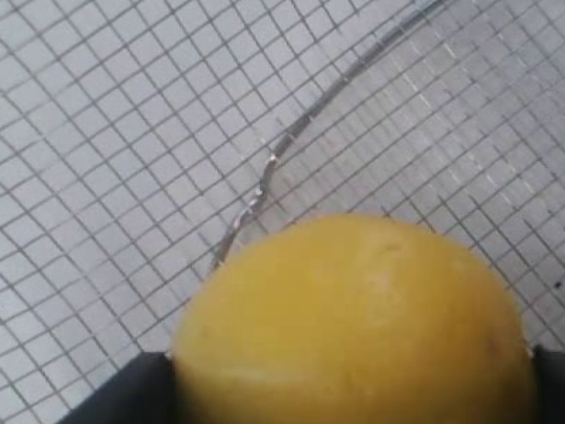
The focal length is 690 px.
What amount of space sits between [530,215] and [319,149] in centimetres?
5.8

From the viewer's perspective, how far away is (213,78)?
18.2 cm

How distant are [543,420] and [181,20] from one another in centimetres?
12.7

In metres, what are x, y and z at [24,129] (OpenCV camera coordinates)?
(-0.068, -0.022, 0.192)

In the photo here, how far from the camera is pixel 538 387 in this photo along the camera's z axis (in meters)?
0.108

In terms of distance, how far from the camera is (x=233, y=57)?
181mm

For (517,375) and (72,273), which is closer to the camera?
(517,375)

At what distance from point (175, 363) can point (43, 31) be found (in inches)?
4.16

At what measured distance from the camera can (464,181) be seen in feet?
0.593

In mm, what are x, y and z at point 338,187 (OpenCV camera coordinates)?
(15, -7, 184)

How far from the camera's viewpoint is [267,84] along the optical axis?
18.4 cm

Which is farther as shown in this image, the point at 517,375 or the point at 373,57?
the point at 373,57

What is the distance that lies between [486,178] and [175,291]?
85 millimetres

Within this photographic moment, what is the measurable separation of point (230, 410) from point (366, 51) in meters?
0.115

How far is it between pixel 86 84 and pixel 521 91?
0.114 meters

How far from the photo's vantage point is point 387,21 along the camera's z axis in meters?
0.185

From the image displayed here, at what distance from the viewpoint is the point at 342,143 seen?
0.186m

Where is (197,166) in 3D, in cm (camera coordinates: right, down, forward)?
(-2.2, -1.2, 18.1)

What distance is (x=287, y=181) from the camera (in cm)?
18.3

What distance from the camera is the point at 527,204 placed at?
176mm
